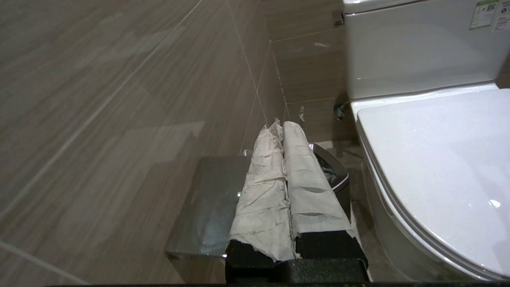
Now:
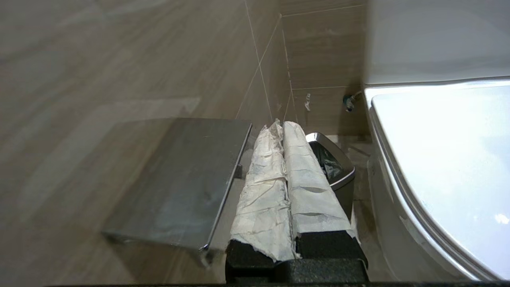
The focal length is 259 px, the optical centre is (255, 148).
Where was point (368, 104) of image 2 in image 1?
[355, 117]
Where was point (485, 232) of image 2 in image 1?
[454, 222]
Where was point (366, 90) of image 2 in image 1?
[352, 104]
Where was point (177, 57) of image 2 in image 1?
[198, 110]
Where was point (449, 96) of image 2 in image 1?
[422, 105]
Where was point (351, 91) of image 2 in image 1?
[340, 102]
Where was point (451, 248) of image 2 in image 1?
[429, 238]
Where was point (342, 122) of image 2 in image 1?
[335, 129]
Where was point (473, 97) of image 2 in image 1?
[442, 105]
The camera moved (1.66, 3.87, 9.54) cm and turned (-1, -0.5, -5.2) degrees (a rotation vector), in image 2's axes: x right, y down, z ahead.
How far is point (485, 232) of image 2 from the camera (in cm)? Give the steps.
In image 1: (454, 222)
Lens distortion: small
Corrected for the turn = (454, 222) rotated by (1, 0.5, 5.2) degrees = (449, 235)
Shift in x = 449 − 485 = -36 px
Pixels from centre = 449 − 255 = 194 px
Depth = (focal length × move right − pixels from centre × move ahead) / shift = (259 × 1.66 − 194 × 9.54) / (-36) = (429.94 − 1850.76) / (-36) = -1420.82 / (-36) = 39.5 cm
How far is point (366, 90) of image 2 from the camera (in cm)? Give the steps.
In image 1: (352, 104)
Lens distortion: small
Corrected for the turn = (352, 104) rotated by (1, 0.5, 5.2) degrees = (359, 108)
Shift in y = 108 − 90 = 18 px
Pixels from centre = 108 − 148 = -40 px
Depth = (focal length × move down − pixels from centre × move ahead) / shift = (259 × 3.87 − (-40) × 9.54) / 18 = (1002.33 − (-381.6)) / 18 = 1383.93 / 18 = 76.9 cm
